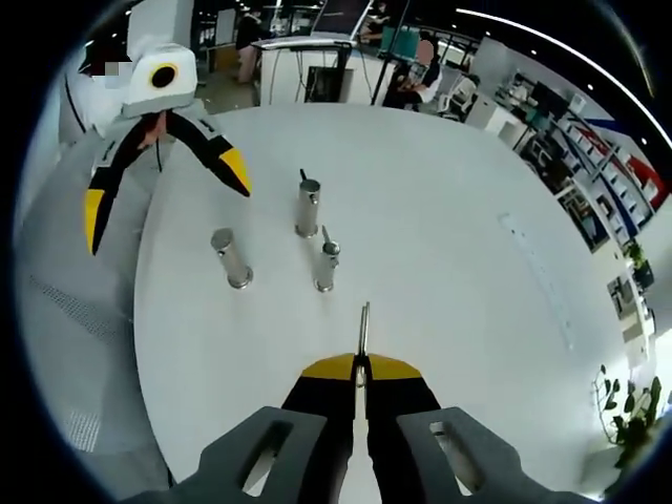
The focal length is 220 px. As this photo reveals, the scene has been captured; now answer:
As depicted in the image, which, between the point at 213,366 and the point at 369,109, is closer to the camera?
the point at 213,366

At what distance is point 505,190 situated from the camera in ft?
1.421

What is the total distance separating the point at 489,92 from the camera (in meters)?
3.101

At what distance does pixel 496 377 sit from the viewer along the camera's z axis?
0.187 m

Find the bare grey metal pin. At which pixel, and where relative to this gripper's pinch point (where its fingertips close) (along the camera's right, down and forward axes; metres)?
(231, 257), offset (-0.096, -0.061, 0.030)

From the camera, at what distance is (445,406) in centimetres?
16.5

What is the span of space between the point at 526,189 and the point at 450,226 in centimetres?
46.2

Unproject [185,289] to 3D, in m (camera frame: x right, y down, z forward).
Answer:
(-0.163, 0.032, 0.176)

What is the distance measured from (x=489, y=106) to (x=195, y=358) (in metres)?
3.497

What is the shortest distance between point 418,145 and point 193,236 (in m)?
0.451

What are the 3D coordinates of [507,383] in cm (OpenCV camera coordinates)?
(18.8, 15.1, 18.4)

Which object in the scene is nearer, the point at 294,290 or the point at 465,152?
the point at 294,290

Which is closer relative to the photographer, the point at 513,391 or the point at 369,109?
the point at 513,391

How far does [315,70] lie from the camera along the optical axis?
5.059ft

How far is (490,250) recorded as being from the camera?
0.967 ft

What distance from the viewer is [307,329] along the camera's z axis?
186mm

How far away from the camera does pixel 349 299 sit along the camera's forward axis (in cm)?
21.0

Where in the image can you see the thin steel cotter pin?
(362, 324)

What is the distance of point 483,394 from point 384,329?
5.50 inches
